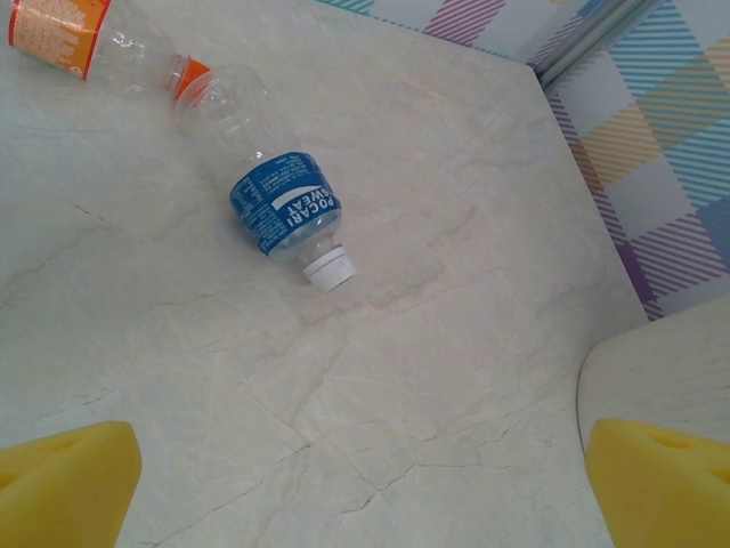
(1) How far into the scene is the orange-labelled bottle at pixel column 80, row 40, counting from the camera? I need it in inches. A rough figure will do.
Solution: 11 in.
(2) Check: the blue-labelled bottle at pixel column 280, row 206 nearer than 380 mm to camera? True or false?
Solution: True.
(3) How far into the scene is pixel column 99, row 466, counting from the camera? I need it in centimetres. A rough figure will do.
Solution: 8 cm.
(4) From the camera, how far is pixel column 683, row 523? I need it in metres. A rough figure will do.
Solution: 0.07 m.
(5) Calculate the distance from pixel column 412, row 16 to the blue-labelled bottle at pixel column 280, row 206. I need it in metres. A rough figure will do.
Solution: 0.39 m.
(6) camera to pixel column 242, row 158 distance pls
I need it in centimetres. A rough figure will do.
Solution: 30 cm.
